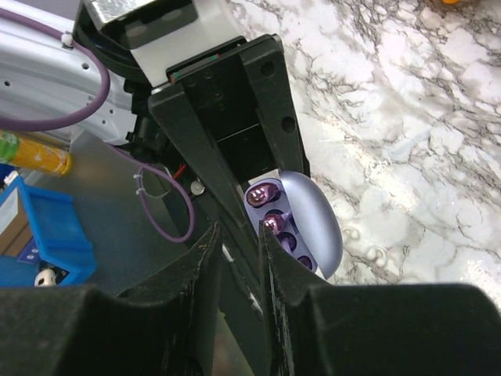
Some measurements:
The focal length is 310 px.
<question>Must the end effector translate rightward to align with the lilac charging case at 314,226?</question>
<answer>Yes</answer>
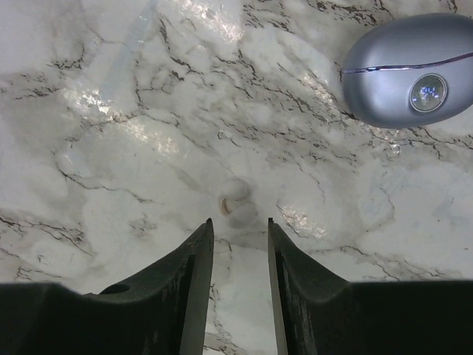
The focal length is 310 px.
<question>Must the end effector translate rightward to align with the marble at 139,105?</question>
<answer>No</answer>
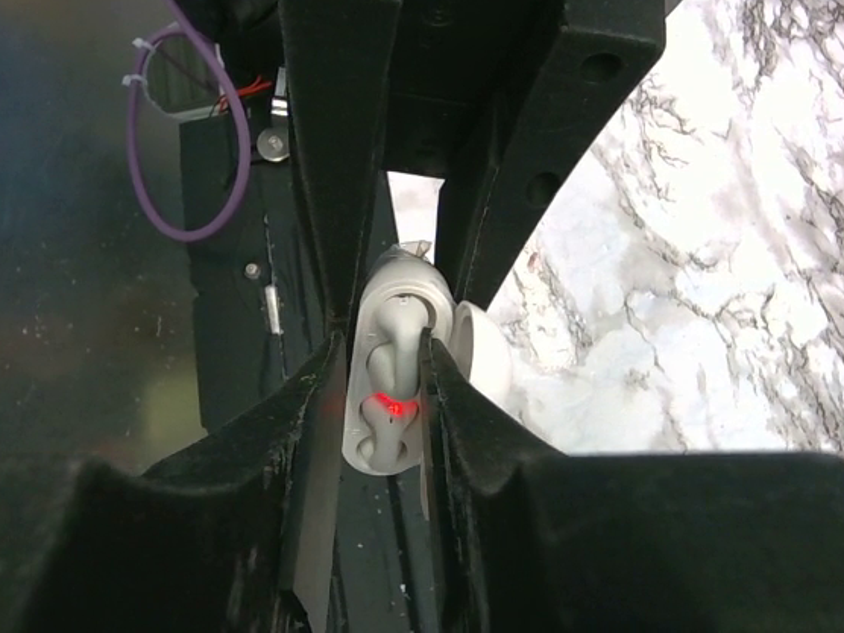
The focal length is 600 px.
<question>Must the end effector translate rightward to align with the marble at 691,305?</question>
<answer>Yes</answer>
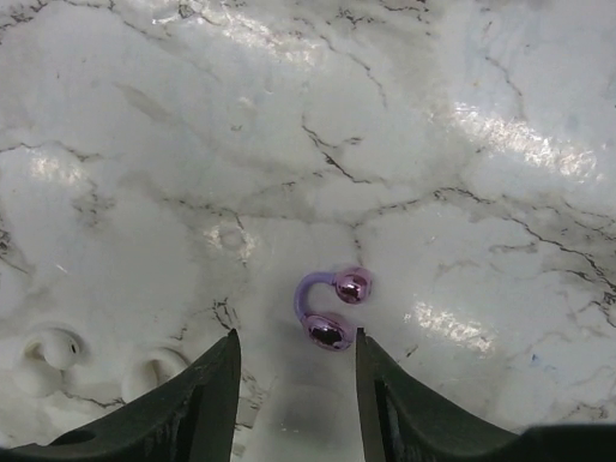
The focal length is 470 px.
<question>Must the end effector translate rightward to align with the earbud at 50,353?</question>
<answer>No</answer>
